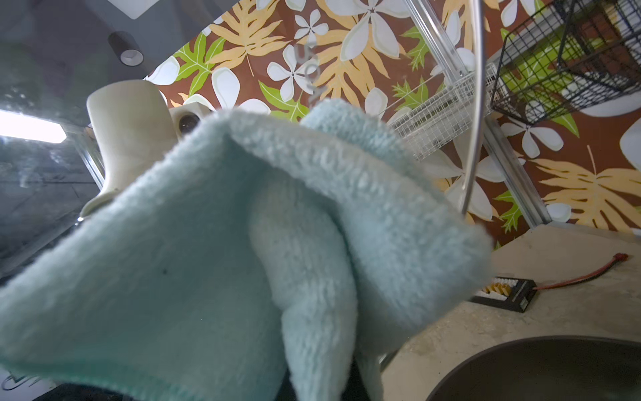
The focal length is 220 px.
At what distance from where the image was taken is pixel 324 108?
0.064 m

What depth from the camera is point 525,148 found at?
0.559 meters

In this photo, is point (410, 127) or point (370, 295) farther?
point (410, 127)

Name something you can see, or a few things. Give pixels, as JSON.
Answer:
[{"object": "cloth", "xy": [242, 260]}]

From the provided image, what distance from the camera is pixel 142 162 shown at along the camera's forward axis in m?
0.118

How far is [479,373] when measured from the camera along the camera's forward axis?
28.5cm

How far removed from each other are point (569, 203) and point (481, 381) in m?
0.501

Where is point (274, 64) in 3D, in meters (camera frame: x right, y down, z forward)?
(-0.133, -0.375, 0.668)

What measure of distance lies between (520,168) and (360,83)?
1.595 ft

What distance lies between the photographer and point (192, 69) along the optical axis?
0.687 meters

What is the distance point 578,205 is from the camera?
50.9 cm

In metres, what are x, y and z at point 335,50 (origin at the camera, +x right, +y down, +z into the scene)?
(0.048, -0.406, 0.655)

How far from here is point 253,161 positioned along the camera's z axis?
0.060 meters

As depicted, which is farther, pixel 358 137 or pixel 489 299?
pixel 489 299

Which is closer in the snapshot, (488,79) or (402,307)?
(402,307)

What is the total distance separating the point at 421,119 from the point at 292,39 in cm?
43.1

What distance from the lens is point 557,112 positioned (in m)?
0.443

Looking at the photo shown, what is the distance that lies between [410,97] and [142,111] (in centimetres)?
67.4
